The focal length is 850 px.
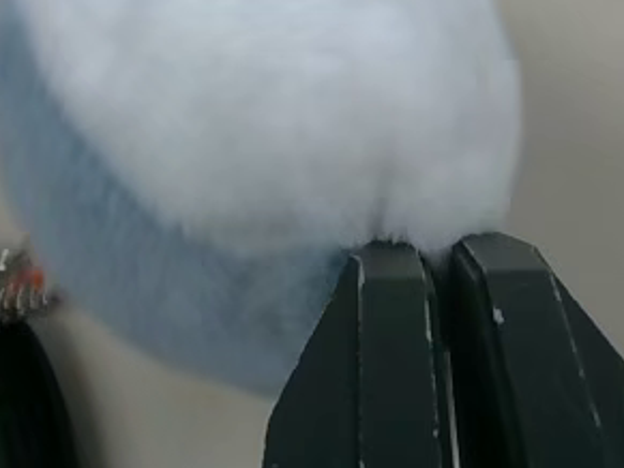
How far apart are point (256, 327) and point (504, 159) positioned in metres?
0.035

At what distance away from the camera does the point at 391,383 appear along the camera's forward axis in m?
0.069

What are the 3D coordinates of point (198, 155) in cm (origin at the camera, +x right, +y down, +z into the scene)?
(-1.3, -0.9, 9.7)

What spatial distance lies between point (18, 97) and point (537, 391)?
0.080 m

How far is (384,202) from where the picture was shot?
0.092 m

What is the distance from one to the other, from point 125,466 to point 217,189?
106 mm

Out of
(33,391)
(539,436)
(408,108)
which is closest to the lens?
(539,436)

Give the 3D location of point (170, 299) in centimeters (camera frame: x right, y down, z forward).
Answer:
(-1.8, 0.8, 10.7)

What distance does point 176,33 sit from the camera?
0.099m

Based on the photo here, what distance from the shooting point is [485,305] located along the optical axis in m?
0.077

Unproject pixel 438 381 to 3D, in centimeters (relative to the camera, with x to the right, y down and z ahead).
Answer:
(1.0, 1.2, 7.0)

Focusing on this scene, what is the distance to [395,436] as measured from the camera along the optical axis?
0.065m

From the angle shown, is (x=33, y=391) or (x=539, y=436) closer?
(x=539, y=436)

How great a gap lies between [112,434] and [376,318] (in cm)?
12.7

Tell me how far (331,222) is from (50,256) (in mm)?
50

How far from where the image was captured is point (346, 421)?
0.218 feet

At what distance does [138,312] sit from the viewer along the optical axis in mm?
112

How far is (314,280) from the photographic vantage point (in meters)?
0.095

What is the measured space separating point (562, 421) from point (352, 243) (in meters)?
0.032

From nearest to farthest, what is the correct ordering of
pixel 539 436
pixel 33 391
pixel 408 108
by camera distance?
pixel 539 436
pixel 408 108
pixel 33 391

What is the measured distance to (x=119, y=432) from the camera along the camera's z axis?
0.613ft

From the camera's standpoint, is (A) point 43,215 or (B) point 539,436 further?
(A) point 43,215
